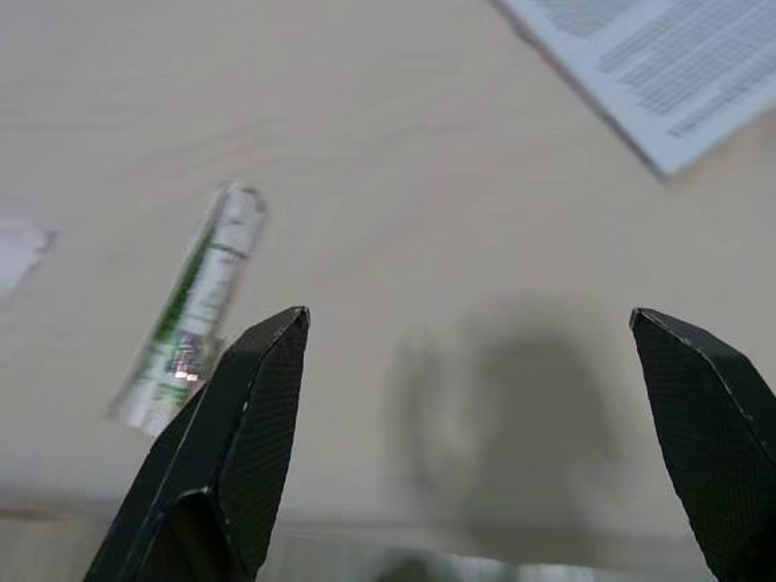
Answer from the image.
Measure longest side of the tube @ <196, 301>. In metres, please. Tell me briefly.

In the real world, the longest dimension of the tube @ <196, 301> is about 0.143 m.

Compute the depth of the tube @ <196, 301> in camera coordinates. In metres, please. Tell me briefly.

The tube @ <196, 301> sits 0.300 m from the camera.

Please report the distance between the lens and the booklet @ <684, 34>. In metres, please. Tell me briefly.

From the viewpoint of this photo, the booklet @ <684, 34> is 0.299 m away.

